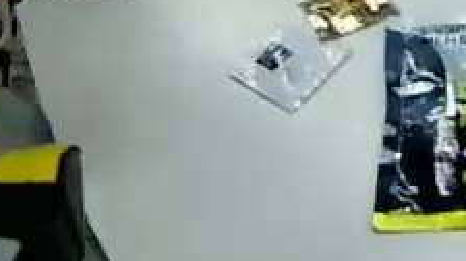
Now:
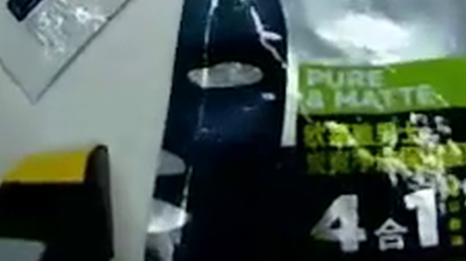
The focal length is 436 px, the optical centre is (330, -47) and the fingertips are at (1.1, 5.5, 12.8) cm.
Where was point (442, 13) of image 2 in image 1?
out of view
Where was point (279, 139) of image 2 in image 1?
[445, 113]
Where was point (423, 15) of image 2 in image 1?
out of view
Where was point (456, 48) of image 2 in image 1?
out of view
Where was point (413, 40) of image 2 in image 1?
out of view
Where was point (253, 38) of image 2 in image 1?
[427, 70]
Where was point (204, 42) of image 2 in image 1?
[400, 74]
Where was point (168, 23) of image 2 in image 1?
[377, 66]
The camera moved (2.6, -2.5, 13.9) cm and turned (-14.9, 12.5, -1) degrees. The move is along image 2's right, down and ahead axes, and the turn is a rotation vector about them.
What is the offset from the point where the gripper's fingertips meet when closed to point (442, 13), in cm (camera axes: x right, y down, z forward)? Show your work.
Match in image 1: out of view, so can't triangulate
Depth by eye ≈ 14.8 cm
Right of the camera = (x - centre x) · depth / focal length = (442 - 330) · 14.8 / 436 = 3.8 cm
Down from the camera = (y - centre y) · depth / focal length = (13 - (-47)) · 14.8 / 436 = 2.0 cm
Offset = (right, down, depth) - fingertips = (3.8, 2.0, 14.8) - (1.1, 5.5, 12.8) = (2.7, -3.5, 2.0) cm
Between the fingers? no
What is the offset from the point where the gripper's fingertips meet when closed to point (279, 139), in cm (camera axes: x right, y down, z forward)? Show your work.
Match in image 1: (445, 113)
Lens distortion: large, but it has little effect on this depth
Without the rotation = (445, 113) rotated by (14.9, -12.5, 1) degrees = (342, -9)
Shift in y = -9 - 139 = -148 px
Pixels from centre = -9 - (-47) = 38 px
Depth = (focal length · move down - pixels from centre · move ahead) / shift = (436 · (-2.5) - 38 · 13.9) / (-148) = (-1090 - 528.2) / (-148) = -1618.2 / (-148) = 10.9 cm
Right of the camera ≈ -1.4 cm
Down from the camera ≈ 5.0 cm
Offset = (right, down, depth) - fingertips = (-1.4, 5.0, 10.9) - (1.1, 5.5, 12.8) = (-2.5, -0.5, -1.9) cm
Between the fingers? maybe
